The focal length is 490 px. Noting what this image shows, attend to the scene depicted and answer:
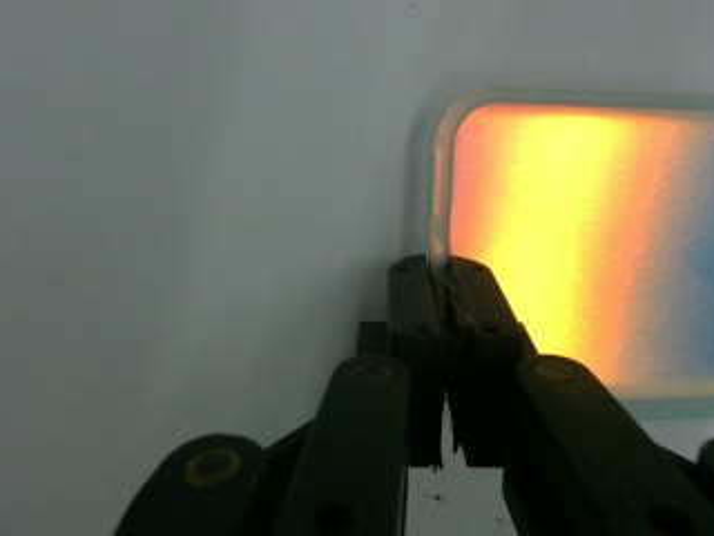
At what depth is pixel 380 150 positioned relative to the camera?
0.10 m

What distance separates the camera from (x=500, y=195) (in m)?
0.09

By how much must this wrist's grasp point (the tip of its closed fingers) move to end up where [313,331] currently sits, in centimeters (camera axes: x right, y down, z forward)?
(-2.7, 0.6, 0.1)

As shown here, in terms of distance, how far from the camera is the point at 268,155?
0.343ft

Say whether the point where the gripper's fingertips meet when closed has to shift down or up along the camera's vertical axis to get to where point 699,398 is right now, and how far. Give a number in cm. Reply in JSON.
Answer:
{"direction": "down", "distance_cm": 2.0}

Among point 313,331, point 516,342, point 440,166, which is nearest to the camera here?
point 516,342

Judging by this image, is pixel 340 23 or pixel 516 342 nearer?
pixel 516 342

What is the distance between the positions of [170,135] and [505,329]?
78 millimetres

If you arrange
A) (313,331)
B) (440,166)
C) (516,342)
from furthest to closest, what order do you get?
(313,331) → (440,166) → (516,342)

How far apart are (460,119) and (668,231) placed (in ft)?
0.15

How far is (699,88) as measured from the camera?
0.342 ft

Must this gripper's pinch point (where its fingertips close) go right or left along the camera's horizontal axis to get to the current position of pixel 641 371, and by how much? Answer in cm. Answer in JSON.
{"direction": "right", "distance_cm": 4.2}

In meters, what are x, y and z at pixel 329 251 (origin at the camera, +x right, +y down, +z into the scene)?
(-0.006, -0.004, 0.109)

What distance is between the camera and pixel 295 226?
10.8 centimetres

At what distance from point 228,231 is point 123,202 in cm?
2.2

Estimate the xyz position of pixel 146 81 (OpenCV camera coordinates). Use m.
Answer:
(-0.042, -0.038, 0.101)

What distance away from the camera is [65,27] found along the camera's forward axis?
9.8 centimetres

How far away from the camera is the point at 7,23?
0.322 ft

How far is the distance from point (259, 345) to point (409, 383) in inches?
2.13

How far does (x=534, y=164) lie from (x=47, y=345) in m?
0.11

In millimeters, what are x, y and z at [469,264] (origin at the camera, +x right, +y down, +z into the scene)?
(21, -1, 89)

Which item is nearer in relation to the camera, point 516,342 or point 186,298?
point 516,342

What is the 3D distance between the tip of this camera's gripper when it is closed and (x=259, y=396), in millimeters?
46

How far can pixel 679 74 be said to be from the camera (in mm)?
104

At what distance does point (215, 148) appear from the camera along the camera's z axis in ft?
0.34
